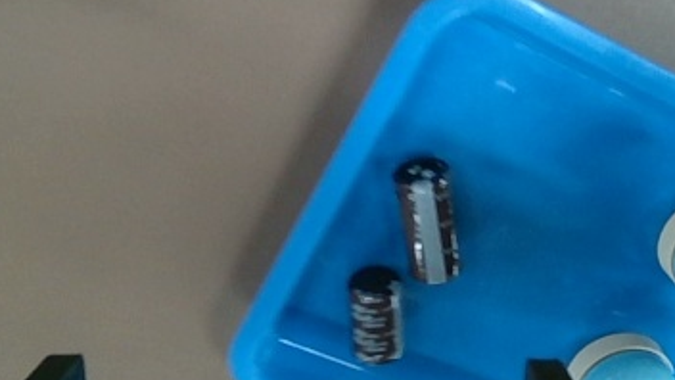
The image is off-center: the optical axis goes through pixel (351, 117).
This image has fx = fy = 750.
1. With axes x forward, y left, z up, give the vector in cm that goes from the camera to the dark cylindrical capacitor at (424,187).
(36.7, -3.6, -3.4)
